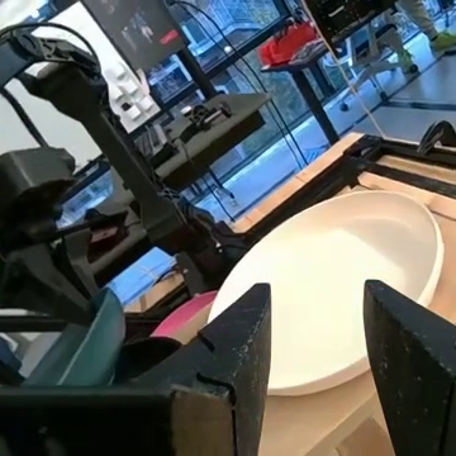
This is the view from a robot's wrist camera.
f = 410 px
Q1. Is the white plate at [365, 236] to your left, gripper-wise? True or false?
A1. False.

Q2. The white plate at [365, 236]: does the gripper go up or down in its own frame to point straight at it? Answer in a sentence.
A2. Move down.

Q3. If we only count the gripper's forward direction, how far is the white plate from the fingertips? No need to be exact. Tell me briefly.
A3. Something like 21 cm.

